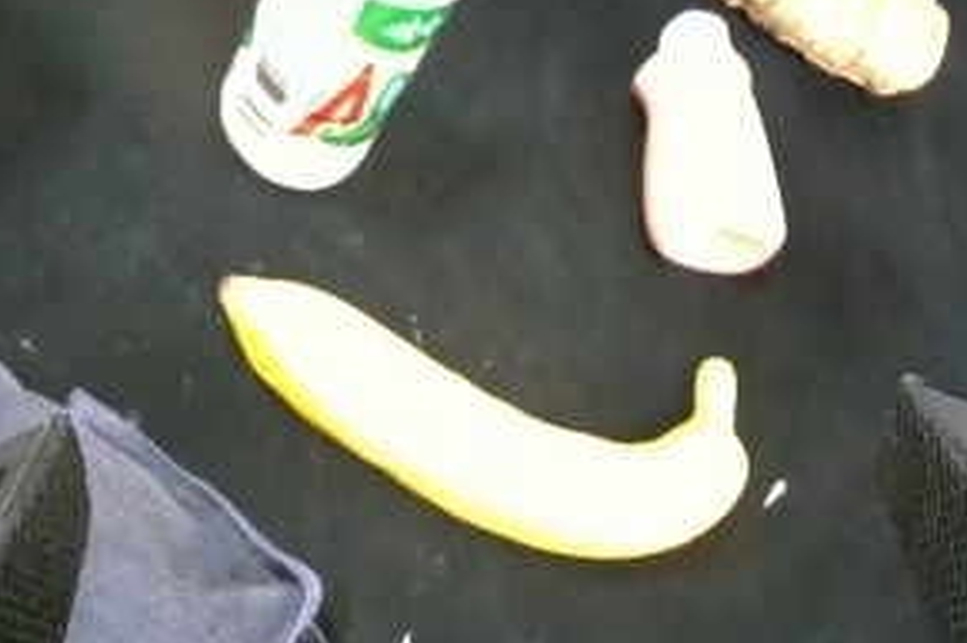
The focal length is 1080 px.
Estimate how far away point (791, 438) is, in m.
0.41
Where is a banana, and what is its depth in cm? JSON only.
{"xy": [591, 498], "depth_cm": 32.2}
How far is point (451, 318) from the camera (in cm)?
37.0
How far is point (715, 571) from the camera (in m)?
0.37
